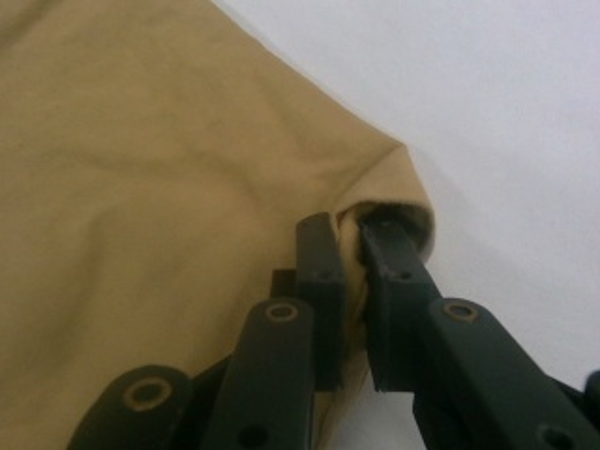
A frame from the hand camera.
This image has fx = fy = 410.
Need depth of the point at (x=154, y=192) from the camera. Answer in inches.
3.6

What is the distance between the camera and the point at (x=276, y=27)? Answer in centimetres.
14.3

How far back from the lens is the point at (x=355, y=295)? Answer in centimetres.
8.5

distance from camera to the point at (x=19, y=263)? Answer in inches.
3.3

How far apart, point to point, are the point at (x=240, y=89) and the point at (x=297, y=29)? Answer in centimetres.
5.8

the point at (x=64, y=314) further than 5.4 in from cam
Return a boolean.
false

